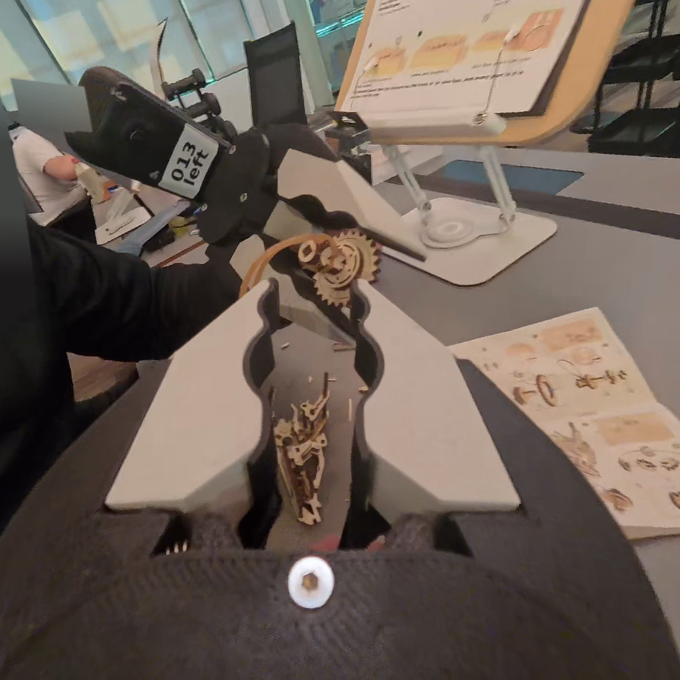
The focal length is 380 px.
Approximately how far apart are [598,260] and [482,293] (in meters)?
0.125

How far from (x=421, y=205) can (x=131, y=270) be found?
1.388ft

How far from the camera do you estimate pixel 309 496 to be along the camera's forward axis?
0.298 meters

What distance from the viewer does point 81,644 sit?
0.044m

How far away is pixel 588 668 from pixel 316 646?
1.19 inches

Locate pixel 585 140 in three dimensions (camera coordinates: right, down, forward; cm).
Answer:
(131.2, -108.6, 208.3)

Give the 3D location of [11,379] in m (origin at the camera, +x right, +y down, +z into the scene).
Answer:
(-0.278, 0.032, 0.306)

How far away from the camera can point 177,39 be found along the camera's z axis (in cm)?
413.8

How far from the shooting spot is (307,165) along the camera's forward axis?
187 mm

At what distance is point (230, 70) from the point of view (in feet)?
15.066

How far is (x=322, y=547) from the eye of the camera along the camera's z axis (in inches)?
11.51

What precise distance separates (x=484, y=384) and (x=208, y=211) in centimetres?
20.8

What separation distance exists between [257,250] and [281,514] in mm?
224

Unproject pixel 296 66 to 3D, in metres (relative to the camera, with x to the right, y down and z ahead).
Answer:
(-0.180, -1.122, 1.478)

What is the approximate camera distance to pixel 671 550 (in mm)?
241

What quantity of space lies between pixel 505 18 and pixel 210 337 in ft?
1.488

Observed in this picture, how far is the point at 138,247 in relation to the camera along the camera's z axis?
0.839 m

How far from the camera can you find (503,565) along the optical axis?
59 mm
